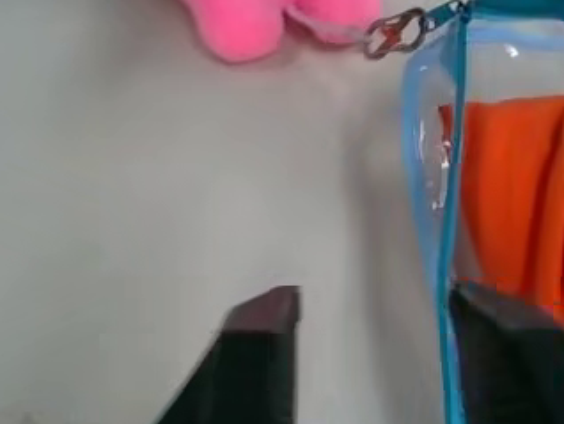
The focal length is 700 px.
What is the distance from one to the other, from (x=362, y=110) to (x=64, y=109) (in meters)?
0.104

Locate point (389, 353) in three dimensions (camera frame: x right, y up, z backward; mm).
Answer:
(30, -40, -195)

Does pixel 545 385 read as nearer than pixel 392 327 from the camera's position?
Yes

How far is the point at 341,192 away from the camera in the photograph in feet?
0.765

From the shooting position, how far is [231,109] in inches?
10.04

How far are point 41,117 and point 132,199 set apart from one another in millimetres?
49

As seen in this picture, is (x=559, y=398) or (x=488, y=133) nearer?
(x=559, y=398)

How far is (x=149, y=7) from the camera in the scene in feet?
0.954

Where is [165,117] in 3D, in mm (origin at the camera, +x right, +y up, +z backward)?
(-40, 33, -249)

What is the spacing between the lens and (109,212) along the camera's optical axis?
220 mm

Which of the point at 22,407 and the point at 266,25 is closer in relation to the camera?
the point at 22,407

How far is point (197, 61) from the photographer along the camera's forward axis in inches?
10.66

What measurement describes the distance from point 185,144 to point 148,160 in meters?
0.014

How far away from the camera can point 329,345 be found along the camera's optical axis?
19.5 cm

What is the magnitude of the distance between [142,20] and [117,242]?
0.111 metres

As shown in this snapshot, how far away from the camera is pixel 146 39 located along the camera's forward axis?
27.7 cm

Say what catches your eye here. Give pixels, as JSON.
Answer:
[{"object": "small metal zip ring", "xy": [392, 34]}]

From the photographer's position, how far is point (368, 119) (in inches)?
10.00
